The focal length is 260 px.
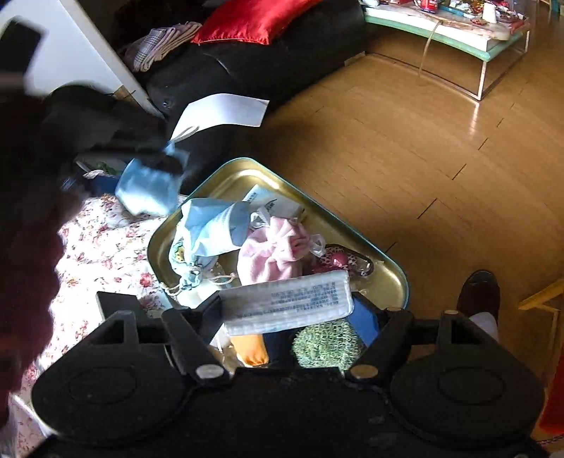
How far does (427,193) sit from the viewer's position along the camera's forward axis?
0.645 m

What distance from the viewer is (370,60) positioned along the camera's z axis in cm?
100.2

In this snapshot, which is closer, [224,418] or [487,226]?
[224,418]

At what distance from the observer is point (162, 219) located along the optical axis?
1.264ft

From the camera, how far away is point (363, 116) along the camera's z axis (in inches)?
33.20

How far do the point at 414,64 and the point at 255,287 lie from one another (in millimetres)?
1239

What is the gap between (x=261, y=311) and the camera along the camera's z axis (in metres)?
0.129

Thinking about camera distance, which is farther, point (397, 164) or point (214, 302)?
point (397, 164)

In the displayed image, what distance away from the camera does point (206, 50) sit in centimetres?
76.0

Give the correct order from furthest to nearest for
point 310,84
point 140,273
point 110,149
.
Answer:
point 310,84 > point 140,273 > point 110,149

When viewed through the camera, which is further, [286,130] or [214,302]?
[286,130]

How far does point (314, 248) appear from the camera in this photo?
21.5 cm

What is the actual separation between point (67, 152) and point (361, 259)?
0.789ft

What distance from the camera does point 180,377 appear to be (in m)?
0.055

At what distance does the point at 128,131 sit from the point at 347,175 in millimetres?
701

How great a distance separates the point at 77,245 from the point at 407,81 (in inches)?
48.12

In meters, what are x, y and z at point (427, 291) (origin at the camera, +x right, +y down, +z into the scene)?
(0.325, 0.135, 0.541)

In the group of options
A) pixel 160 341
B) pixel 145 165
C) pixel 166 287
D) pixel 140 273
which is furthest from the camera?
pixel 140 273

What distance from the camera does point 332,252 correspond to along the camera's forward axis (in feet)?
0.804

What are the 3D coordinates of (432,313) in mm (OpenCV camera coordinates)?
(331, 183, 514)

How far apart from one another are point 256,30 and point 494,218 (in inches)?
36.47

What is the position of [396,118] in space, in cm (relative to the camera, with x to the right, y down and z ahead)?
(37.7, -39.9, 79.6)

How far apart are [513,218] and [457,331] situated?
28.50 inches
